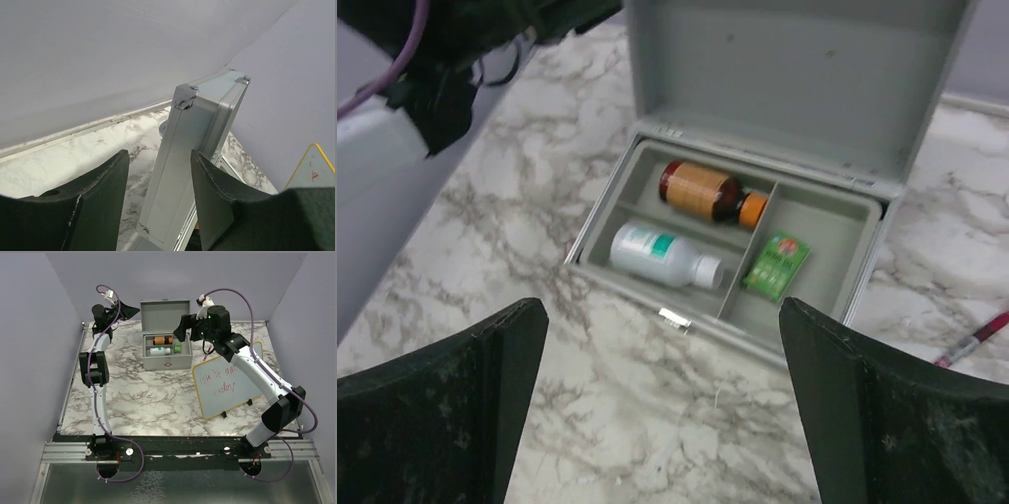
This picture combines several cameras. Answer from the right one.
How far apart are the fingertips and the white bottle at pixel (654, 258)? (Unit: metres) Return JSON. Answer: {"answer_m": 0.219}
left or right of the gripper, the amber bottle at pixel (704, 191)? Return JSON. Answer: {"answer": "right"}
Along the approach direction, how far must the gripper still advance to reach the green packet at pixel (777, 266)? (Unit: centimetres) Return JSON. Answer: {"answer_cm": 14.1}
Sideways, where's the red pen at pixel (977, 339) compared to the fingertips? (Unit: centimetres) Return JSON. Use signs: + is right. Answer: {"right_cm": 28.0}
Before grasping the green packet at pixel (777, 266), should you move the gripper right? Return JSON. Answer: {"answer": true}
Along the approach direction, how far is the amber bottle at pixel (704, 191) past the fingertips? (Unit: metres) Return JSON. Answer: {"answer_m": 0.206}
